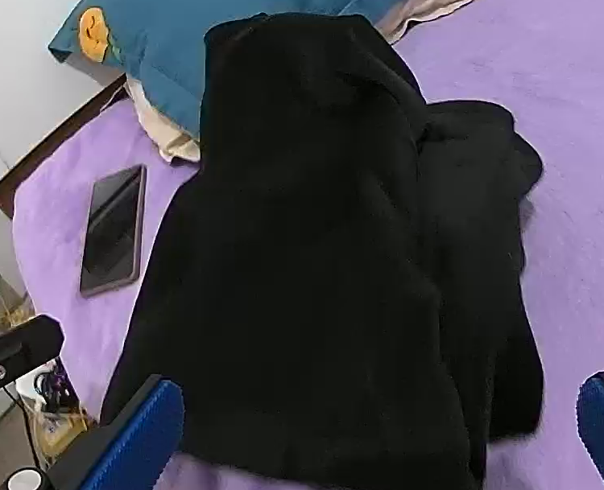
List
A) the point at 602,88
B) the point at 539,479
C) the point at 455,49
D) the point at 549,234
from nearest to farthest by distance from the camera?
the point at 539,479 < the point at 549,234 < the point at 602,88 < the point at 455,49

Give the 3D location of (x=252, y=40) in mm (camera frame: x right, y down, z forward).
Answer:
(-37, -136, 315)

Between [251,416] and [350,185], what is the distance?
126 millimetres

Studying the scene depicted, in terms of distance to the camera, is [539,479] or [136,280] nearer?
[539,479]

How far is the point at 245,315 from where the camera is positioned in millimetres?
242

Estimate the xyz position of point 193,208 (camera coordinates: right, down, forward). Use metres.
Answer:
(-0.062, -0.020, 0.278)

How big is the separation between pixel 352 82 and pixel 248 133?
7.1cm

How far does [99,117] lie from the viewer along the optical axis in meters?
0.592

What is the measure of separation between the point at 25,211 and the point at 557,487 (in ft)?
1.883

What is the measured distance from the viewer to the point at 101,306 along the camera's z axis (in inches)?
15.21

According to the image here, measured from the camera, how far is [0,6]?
0.537 meters

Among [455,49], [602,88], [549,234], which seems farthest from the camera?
[455,49]

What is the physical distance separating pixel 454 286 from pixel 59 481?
0.188 metres

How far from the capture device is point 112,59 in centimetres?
52.8

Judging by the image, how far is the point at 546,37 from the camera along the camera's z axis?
1.517 ft

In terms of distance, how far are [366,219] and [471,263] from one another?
0.055m

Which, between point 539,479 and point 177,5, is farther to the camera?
point 177,5

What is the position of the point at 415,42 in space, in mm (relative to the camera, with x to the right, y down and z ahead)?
(123, -231, 523)

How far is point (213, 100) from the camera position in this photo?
32.7cm

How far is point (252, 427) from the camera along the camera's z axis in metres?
0.224

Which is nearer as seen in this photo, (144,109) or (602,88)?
(602,88)

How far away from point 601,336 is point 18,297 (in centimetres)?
88.4

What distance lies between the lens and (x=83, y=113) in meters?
0.680
